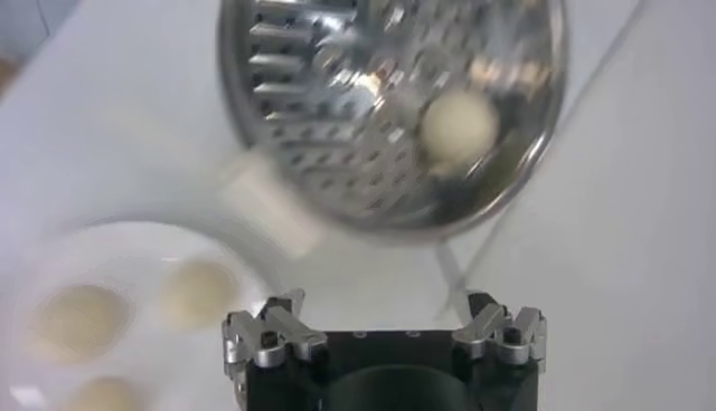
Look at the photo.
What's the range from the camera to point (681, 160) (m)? 0.705m
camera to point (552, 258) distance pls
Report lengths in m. 0.635m
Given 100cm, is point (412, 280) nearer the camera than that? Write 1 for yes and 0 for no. 1
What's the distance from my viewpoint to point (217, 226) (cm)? 45.0cm
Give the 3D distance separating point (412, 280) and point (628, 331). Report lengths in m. 0.509m
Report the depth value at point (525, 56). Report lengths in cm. 34.3cm
